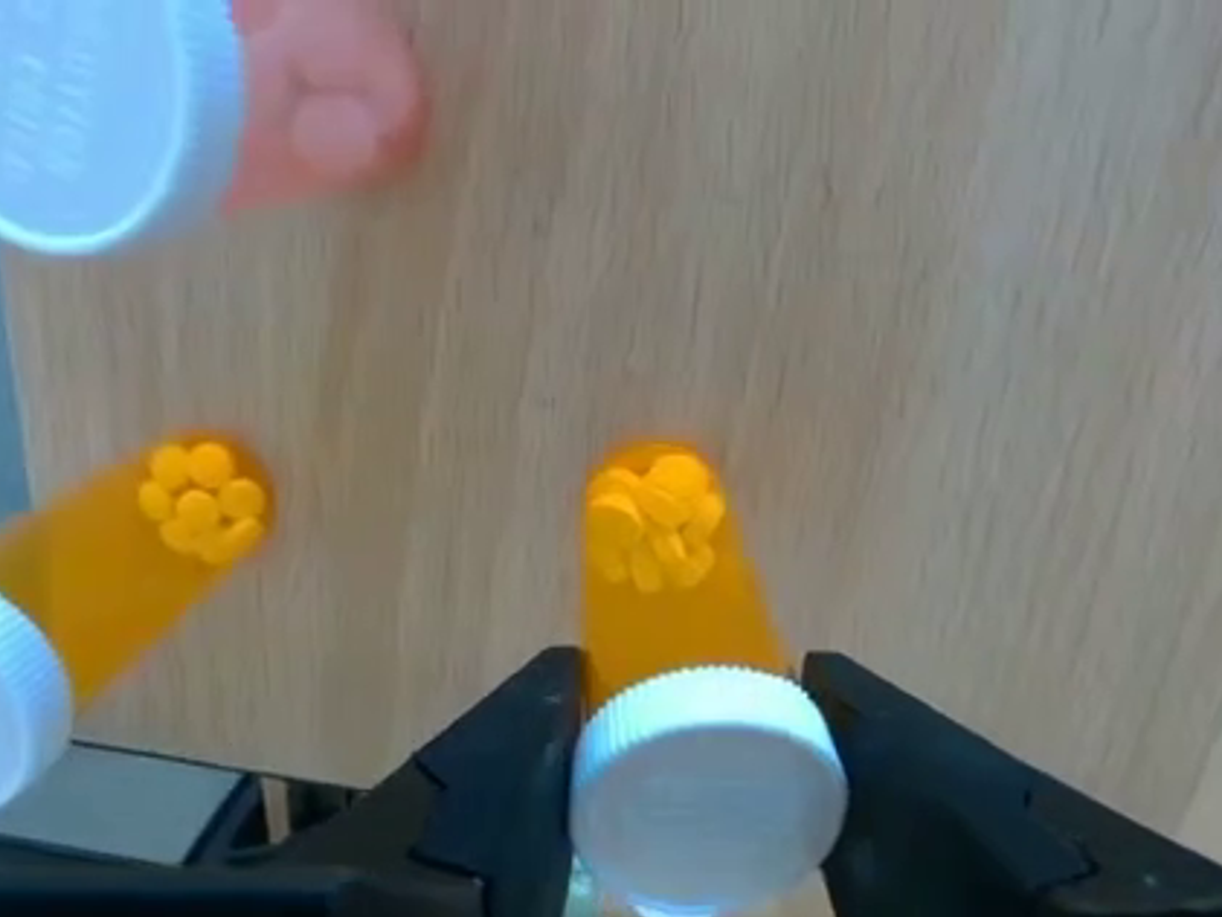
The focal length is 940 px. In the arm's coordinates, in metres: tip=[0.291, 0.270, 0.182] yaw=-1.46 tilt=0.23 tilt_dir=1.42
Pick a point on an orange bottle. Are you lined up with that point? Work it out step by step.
Orange bottle: at (683, 712)
Where the gripper would land: (698, 696)
Gap right in the picture ≈ 0.004 m
Gap up in the picture ≈ 0.014 m
Picture right, in the arm's axes = (cos(yaw), sin(yaw)) = (cos(-1.46), sin(-1.46)) = (0.111, -0.994)
Picture up, in the arm's axes = (-sin(yaw), cos(yaw)) = (0.994, 0.111)
Move = gap right × picture right + gap up × picture up = 0.004 × (0.111, -0.994) + 0.014 × (0.994, 0.111) = (0.014, -0.002) m
New position = tip + move = (0.291, 0.270) + (0.014, -0.002) = (0.305, 0.268) m
Length of the move = √(0.014² + (-0.002)²) = 0.014 m
Lined up (within 0.02 m)? 0.014 < 0.02, so yes
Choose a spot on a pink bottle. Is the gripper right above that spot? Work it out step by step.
Pink bottle: at (143, 120)
Where the gripper would land: (698, 696)
Gap right in the picture ≈ -0.036 m
Gap up in the picture ≈ 0.059 m
Picture right, in the arm's axes = (cos(yaw), sin(yaw)) = (cos(-1.46), sin(-1.46)) = (0.111, -0.994)
Picture up, in the arm's axes = (-sin(yaw), cos(yaw)) = (0.994, 0.111)
Move = gap right × picture right + gap up × picture up = -0.036 × (0.111, -0.994) + 0.059 × (0.994, 0.111) = (0.055, 0.042) m
New position = tip + move = (0.291, 0.270) + (0.055, 0.042) = (0.346, 0.312) m
Length of the move = √(0.055² + 0.042²) = 0.069 m
Lined up (within 0.02 m)? 0.069 ≥ 0.02, so no
